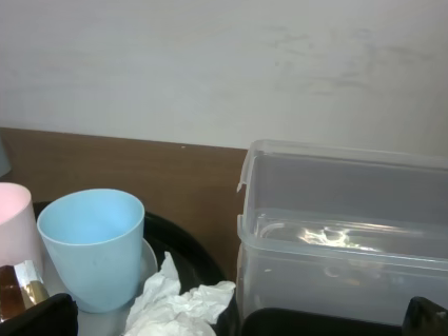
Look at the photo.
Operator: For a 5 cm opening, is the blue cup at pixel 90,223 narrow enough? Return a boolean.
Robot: false
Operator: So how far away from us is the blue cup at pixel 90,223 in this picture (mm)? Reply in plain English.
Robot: The distance between the lens and the blue cup at pixel 90,223 is 291 mm.
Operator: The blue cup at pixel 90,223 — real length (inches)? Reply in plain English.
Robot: The longest side of the blue cup at pixel 90,223 is approximately 3.9 in.
